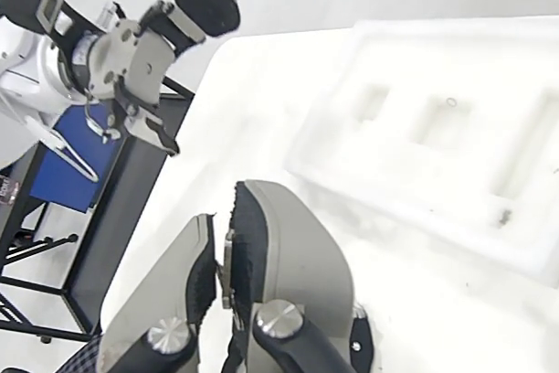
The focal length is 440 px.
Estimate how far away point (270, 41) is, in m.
0.709
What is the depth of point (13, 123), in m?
0.463
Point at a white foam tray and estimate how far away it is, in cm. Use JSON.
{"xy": [491, 136], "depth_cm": 37.6}
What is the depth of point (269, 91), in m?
0.672
